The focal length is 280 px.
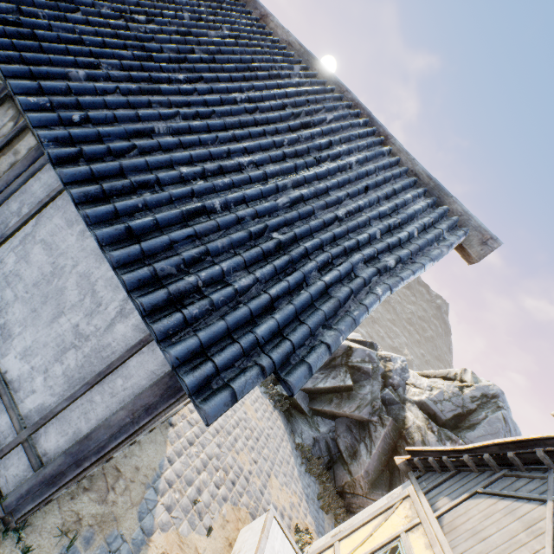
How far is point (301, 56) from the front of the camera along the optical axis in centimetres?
434

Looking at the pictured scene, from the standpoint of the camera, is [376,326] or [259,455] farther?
[376,326]

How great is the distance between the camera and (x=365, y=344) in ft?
42.7

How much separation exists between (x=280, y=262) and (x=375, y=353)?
1162cm

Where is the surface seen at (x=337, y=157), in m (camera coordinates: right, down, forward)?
(0.74, -1.46, 3.38)

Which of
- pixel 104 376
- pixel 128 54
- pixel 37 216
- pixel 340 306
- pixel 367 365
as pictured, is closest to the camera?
pixel 340 306

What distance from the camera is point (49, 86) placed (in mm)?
2277

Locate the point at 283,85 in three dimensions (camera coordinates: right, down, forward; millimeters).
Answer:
(87, -2573, 3717)

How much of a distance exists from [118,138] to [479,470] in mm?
7455

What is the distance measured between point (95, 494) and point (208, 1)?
719 centimetres

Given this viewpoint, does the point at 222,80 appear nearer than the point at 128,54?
No

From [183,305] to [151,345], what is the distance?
1144 mm

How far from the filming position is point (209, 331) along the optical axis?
176 centimetres

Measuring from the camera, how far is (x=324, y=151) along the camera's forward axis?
11.1ft

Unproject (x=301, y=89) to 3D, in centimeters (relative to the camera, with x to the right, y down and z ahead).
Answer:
(34, -256, 378)

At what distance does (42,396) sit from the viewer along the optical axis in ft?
9.34

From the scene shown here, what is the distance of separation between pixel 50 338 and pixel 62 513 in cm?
213

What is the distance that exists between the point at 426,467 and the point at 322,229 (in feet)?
20.4

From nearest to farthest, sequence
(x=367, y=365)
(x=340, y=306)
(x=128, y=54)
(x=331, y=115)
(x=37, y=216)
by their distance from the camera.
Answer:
(x=340, y=306), (x=128, y=54), (x=37, y=216), (x=331, y=115), (x=367, y=365)

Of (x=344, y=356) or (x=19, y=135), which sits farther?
(x=344, y=356)

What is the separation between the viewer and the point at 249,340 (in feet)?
6.02

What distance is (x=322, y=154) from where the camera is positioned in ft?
10.7

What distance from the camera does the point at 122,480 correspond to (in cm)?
402
